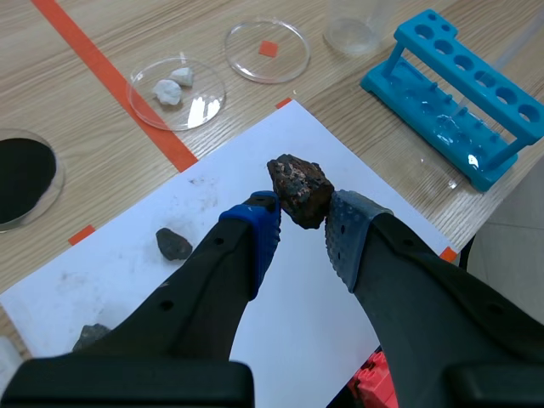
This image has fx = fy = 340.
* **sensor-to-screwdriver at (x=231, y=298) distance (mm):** no screwdriver in view
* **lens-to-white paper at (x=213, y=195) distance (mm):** 287
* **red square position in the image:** (x=268, y=48)
